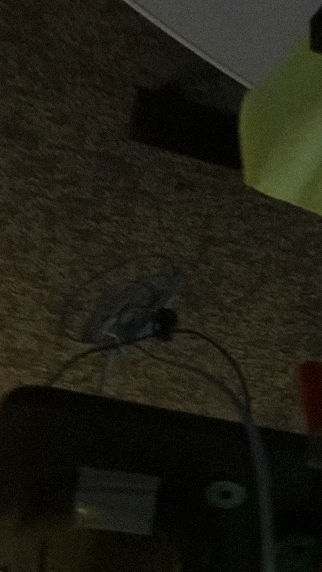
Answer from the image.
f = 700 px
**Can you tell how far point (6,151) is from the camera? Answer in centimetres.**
I'd say 113.5 centimeters.

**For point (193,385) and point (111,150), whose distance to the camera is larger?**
The more distant is point (193,385).

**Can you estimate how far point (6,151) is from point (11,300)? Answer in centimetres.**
It comes to 25.8 centimeters.

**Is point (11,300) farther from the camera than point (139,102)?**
Yes.

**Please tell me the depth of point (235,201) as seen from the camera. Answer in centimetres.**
The depth is 115.7 centimeters.

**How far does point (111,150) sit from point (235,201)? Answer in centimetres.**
It's about 20.9 centimeters.

